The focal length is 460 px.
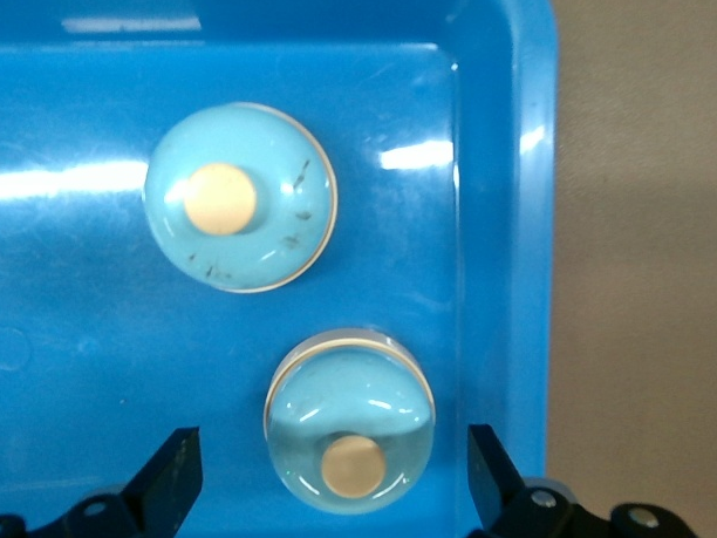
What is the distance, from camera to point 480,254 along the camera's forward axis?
0.161 meters

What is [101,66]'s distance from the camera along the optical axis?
160mm

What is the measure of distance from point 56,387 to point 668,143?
0.257 meters

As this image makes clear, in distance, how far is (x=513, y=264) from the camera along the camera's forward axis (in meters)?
0.147

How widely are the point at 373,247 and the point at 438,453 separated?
0.088m

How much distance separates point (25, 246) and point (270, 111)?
0.352ft

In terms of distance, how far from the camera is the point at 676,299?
18.3cm

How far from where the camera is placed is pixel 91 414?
0.178 metres

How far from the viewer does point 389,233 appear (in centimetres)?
17.2

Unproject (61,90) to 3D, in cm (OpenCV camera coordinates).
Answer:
(-10.6, -6.3, 16.1)

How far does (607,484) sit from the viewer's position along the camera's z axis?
0.636 feet

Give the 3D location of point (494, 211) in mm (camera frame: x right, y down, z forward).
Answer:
(46, -19, 152)

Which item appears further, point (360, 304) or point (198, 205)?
point (360, 304)

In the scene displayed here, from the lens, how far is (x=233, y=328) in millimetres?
176

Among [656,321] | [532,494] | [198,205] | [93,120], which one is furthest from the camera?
[656,321]

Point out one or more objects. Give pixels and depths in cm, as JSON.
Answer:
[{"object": "tray wall", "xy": [503, 222], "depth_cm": 14.9}]

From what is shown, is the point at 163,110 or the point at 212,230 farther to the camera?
the point at 163,110

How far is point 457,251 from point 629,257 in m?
0.072
